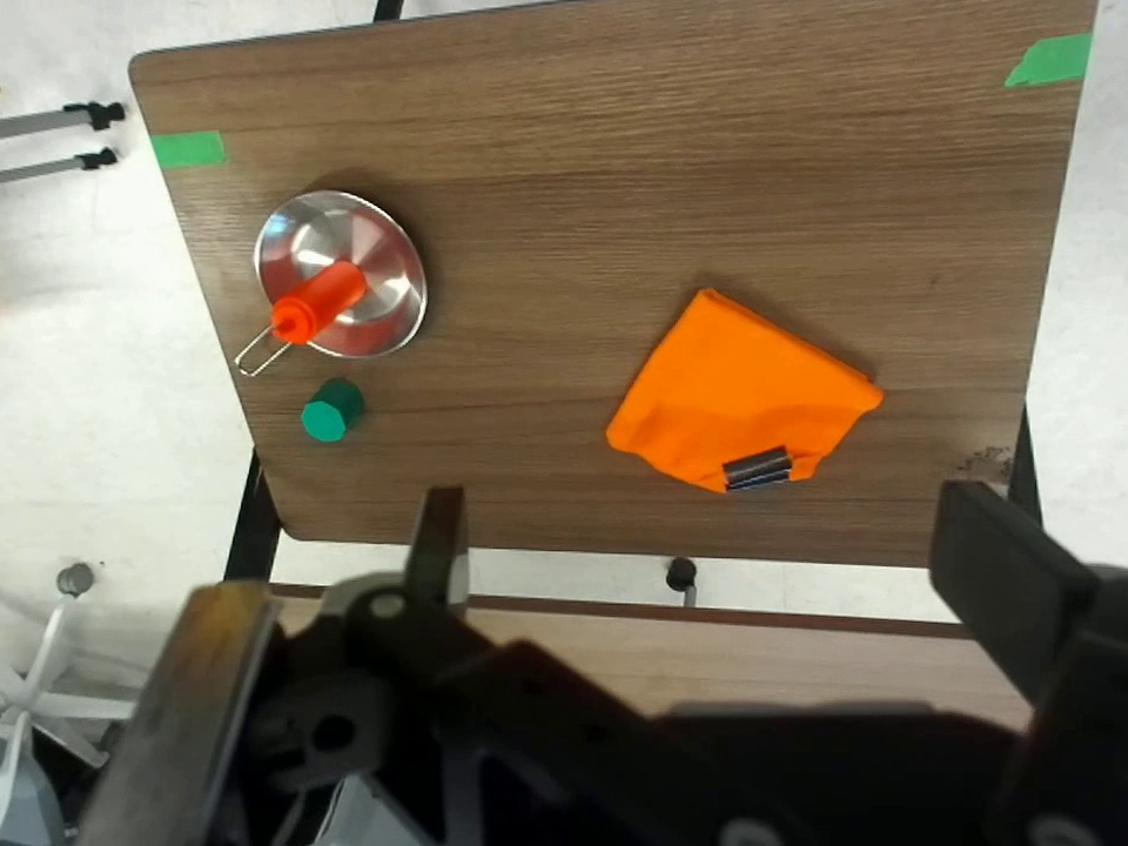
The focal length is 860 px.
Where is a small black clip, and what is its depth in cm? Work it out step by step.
Pixel: (758, 468)
Edges: (725, 477), (791, 462)
Size in pixels = sqrt((791 - 725)^2 + (477 - 462)^2) = 68 px
True size: about 4.9 cm
Distance = focal length * true size / size in pixels = 860 * 4.9 / 68 = 62.0 cm
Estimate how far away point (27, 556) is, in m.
2.18
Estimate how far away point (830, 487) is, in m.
0.69
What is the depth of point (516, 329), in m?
0.68
